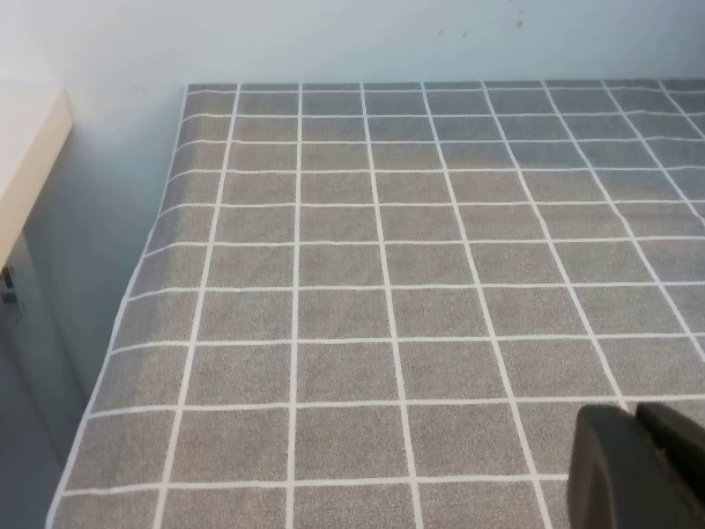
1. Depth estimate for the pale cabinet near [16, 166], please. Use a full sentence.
The depth of the pale cabinet near [16, 166] is 487 millimetres.
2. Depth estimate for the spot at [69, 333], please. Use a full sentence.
The depth of the spot at [69, 333] is 757 millimetres.
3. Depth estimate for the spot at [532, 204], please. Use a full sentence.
The depth of the spot at [532, 204] is 452 millimetres.
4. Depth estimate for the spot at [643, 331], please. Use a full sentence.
The depth of the spot at [643, 331] is 357 millimetres.
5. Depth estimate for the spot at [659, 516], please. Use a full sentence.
The depth of the spot at [659, 516] is 76 millimetres.
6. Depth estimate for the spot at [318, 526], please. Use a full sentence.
The depth of the spot at [318, 526] is 269 millimetres.
